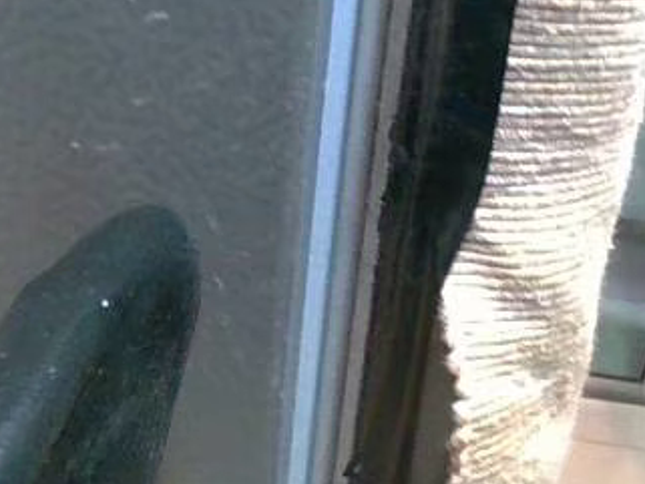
Give the depth of point <416, 231> relative to the camera. Use inches. Answer: 4.3
Estimate how far from the lens point <290, 145> is. Use inches. Answer: 4.4
Need depth of point <358, 167> from the camera. Use inches. Answer: 4.4
